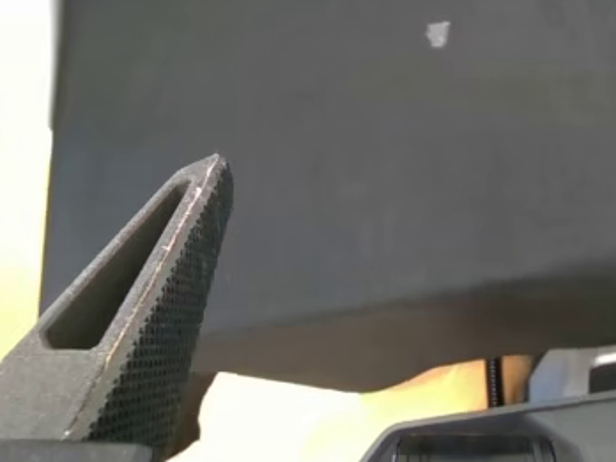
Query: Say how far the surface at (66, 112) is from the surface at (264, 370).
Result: 30.4cm
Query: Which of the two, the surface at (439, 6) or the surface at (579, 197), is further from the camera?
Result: the surface at (439, 6)
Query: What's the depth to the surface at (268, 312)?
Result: 44.7cm
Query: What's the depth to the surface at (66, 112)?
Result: 57.0cm
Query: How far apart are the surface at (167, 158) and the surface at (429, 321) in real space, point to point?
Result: 27.1cm
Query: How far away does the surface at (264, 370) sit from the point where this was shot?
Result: 48.5cm
